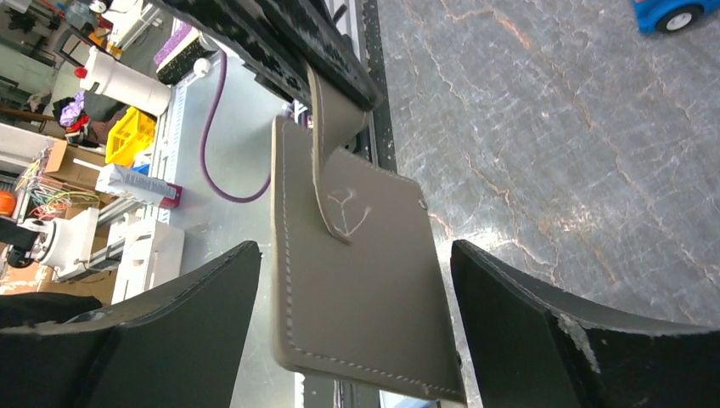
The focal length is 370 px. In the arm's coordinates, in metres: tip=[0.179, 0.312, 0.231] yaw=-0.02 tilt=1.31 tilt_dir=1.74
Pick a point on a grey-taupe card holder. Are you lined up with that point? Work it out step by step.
Grey-taupe card holder: at (363, 329)
Where the gripper would land if it went straight down: (499, 300)
Offset right in the image ~ 0.025 m (measured in the arm's xy plane; from this camera angle, the point appears left of the landing spot)
Offset up in the image ~ -0.034 m
Image right, in the arm's axes = (cos(yaw), sin(yaw)) = (cos(-0.02), sin(-0.02)) = (1.000, -0.020)
Image up, in the arm's axes = (-sin(yaw), cos(yaw)) = (0.020, 1.000)
Move = offset right * image right + offset up * image up = 0.025 * (1.000, -0.020) + (-0.034) * (0.020, 1.000) = (0.024, -0.035) m
Goal = tip + move = (0.179, 0.312) + (0.024, -0.035) = (0.203, 0.277) m
Length of the move = sqrt(0.024**2 + (-0.035)**2) = 0.042 m
Lined up (within 0.02 m)? 0.042 >= 0.02, so no
